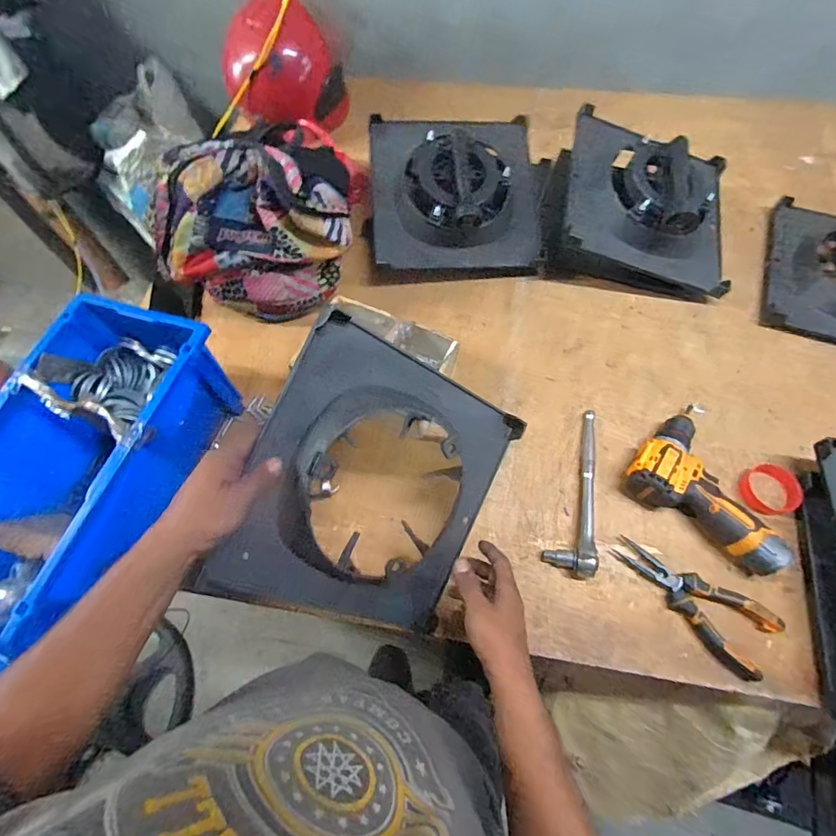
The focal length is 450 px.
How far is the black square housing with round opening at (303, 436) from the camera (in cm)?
51.2
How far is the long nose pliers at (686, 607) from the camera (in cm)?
58.2
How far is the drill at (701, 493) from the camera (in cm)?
63.5
